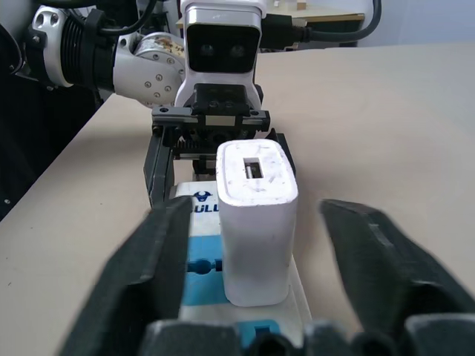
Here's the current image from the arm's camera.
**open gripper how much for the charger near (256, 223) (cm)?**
About 2.3 centimeters

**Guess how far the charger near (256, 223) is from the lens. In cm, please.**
About 8.8 centimeters

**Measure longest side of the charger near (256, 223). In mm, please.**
About 62 millimeters

